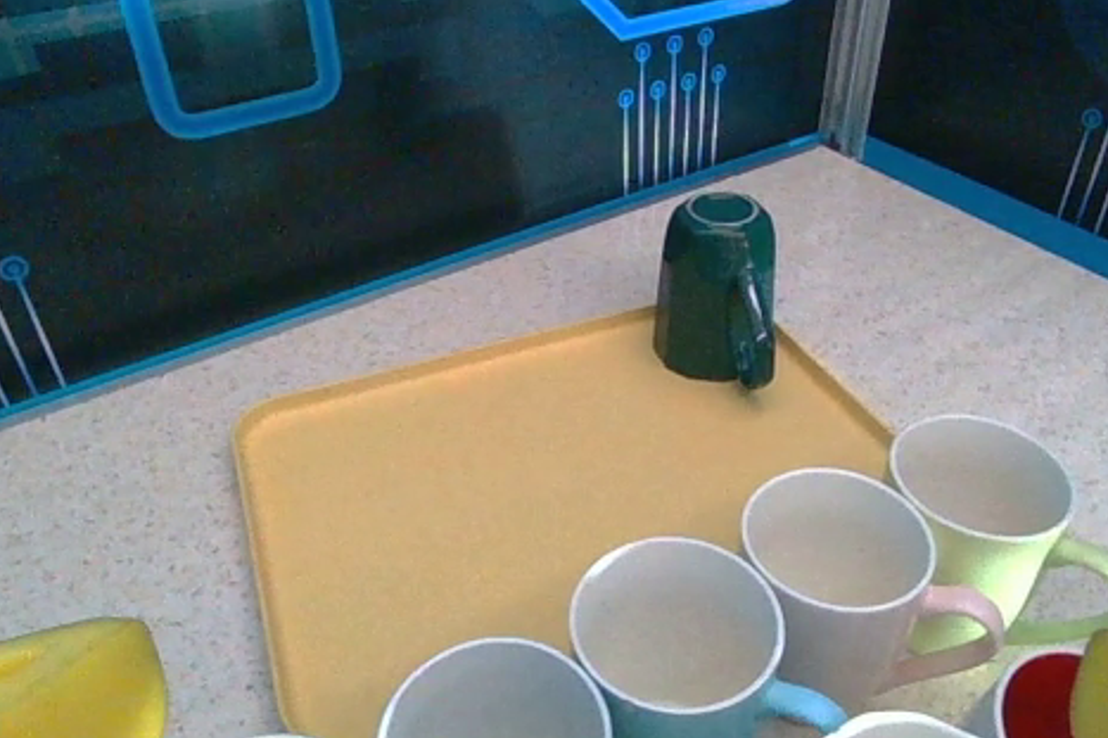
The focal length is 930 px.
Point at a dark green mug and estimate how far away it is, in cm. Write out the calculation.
Location: (712, 326)
Opposite edges: (713, 377), (717, 192)
Apparent size = √((717 - 713)² + (377 - 192)²) = 185 px
Physical size ≈ 12.4 cm
Depth = focal length · physical size / apparent size = 930 · 12.4 / 185 = 62.3 cm
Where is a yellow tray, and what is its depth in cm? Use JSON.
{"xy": [435, 504], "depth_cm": 54.1}
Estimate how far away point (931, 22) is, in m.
0.896
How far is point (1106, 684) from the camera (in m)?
0.087
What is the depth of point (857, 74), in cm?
95.8
